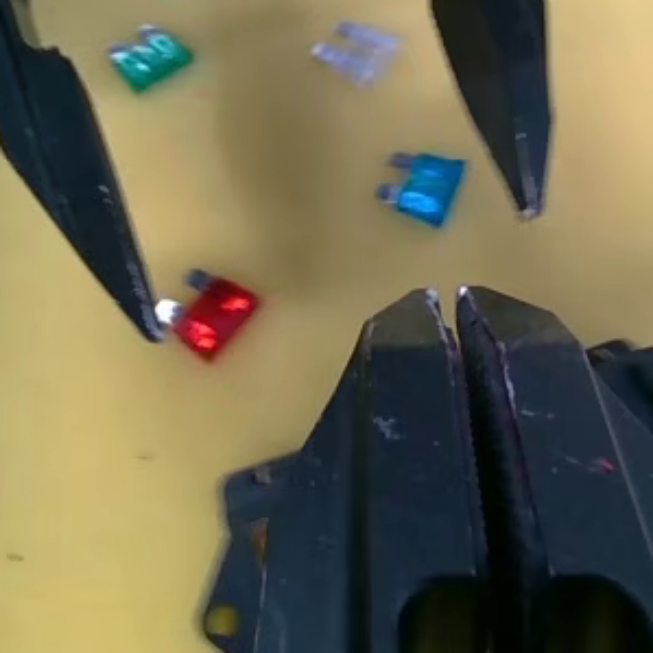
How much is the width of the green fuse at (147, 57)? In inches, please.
about 0.7 in

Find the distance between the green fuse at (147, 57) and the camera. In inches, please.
about 8.9 in

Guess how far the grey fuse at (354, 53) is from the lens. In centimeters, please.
about 23.6 cm

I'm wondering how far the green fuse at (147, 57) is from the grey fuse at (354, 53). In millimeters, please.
about 56 mm

